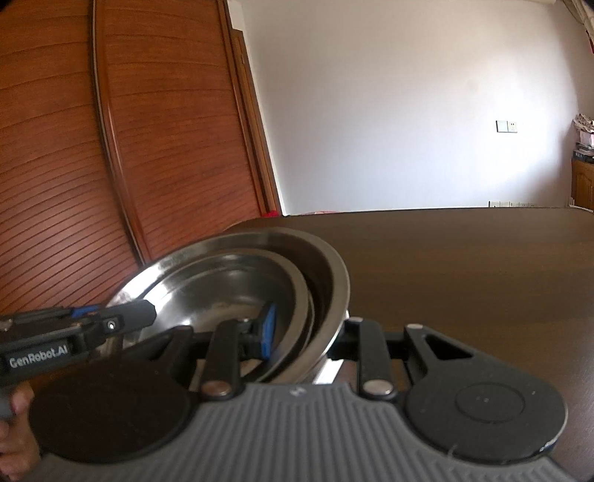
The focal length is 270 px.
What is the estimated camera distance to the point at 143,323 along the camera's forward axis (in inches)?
5.90

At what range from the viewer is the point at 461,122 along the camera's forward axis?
1.446 m

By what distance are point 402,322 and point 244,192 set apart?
1.107m

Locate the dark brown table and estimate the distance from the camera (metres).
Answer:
(464,277), 0.213 metres

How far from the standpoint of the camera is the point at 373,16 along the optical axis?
135.1cm

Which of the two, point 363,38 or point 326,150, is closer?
point 363,38

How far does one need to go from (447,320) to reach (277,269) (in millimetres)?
130

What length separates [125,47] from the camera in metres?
0.586

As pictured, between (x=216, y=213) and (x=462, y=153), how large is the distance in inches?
61.99

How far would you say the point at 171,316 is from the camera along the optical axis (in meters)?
0.172

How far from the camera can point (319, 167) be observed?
82.56 inches

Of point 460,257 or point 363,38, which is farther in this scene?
point 363,38

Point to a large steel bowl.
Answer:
[332,271]

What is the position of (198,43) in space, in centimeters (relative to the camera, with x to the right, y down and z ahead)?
(-43.6, -83.4, 86.3)

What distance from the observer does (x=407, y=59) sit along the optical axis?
141.6cm

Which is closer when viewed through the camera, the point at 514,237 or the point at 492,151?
the point at 514,237

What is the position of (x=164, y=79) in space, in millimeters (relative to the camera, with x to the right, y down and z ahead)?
(-495, -586, 762)

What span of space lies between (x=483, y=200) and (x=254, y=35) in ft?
7.282

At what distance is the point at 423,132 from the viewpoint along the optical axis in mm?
1603
